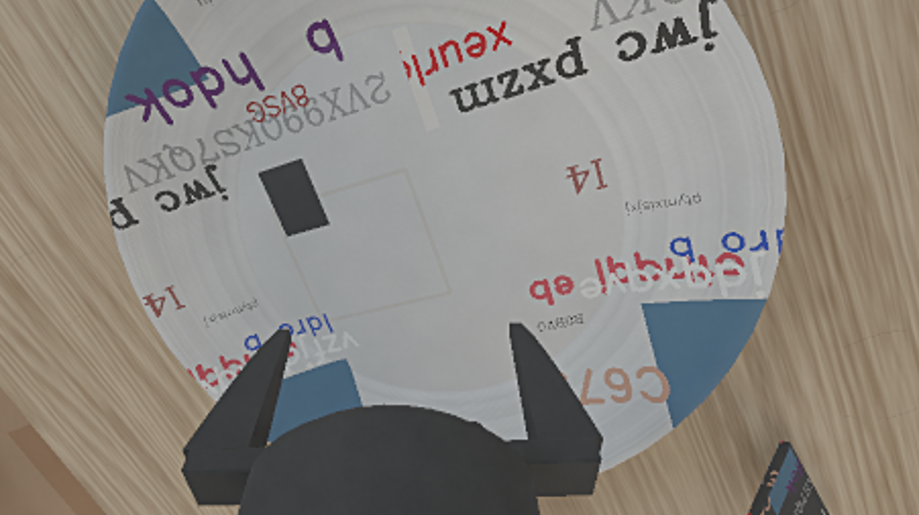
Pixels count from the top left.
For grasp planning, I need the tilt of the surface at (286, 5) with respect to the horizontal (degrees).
19
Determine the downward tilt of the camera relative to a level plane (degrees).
65
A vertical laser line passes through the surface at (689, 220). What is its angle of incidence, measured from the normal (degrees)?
19
